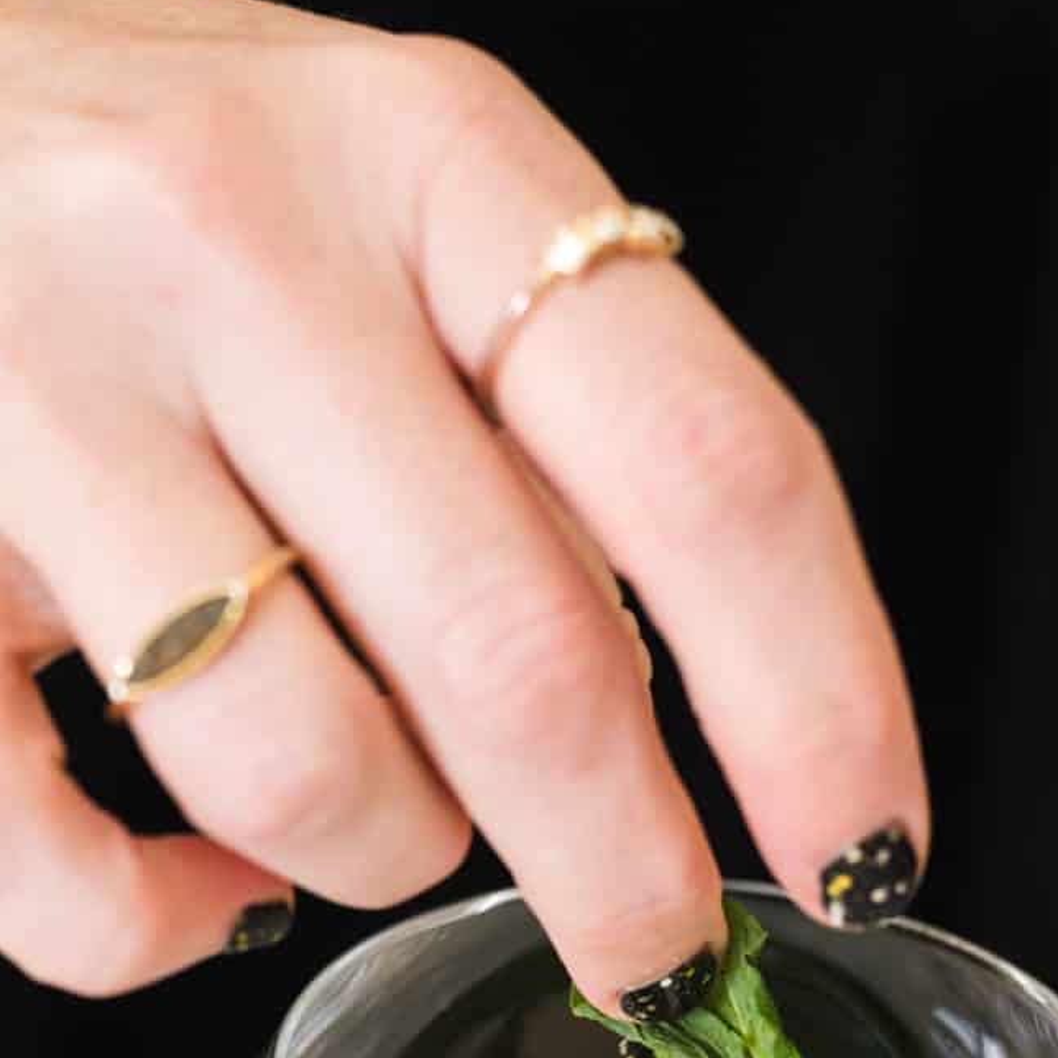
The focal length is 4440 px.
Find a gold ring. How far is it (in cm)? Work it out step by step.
Location: (570, 266)
Edges: (470, 378), (651, 204)
Span in the image = sqrt((651 - 470)^2 + (378 - 204)^2) = 251 px
Physical span: about 2.1 cm
Depth = focal length * physical span / span in the image = 4440 * 2.1 / 251 = 37.1 cm
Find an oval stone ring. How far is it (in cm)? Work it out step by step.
Location: (193, 633)
Edges: (109, 707), (293, 549)
Span in the image = sqrt((293 - 109)^2 + (707 - 549)^2) = 243 px
Physical span: about 2.0 cm
Depth = focal length * physical span / span in the image = 4440 * 2.0 / 243 = 36.5 cm
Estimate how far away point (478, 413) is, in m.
0.376
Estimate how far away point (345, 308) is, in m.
0.373
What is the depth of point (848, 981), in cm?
44.8
